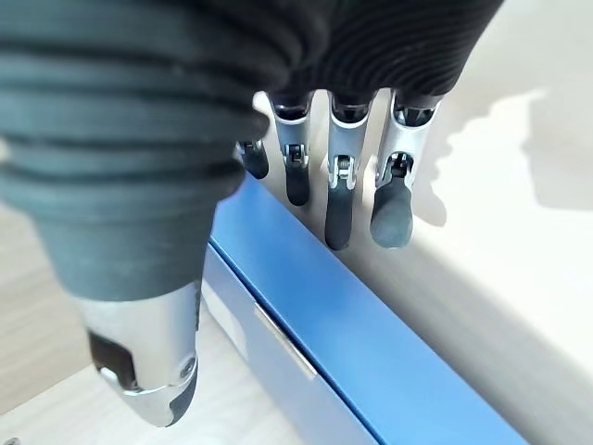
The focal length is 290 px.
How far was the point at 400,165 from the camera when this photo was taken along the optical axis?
119mm

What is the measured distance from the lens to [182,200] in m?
0.049

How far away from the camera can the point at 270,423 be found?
305 mm

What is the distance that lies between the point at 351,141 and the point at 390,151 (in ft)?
0.053

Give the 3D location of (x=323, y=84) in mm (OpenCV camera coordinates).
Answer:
(11, -40, 79)

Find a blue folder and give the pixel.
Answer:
(352, 344)

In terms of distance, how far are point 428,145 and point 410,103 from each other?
6.0cm

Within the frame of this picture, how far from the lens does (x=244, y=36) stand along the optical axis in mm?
46

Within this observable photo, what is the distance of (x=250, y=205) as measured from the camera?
163 mm

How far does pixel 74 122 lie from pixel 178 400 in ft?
0.247

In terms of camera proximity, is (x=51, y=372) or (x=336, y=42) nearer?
(x=336, y=42)

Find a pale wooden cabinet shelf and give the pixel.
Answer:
(56,408)

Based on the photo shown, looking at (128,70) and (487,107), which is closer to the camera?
(128,70)

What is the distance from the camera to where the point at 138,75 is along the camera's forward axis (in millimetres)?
38

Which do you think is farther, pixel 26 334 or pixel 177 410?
pixel 26 334

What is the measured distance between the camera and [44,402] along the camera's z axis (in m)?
0.338

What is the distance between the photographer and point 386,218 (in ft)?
0.385

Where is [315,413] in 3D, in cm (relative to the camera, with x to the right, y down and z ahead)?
(2.0, 10.6, 17.6)

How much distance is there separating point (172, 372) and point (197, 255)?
1.37 inches
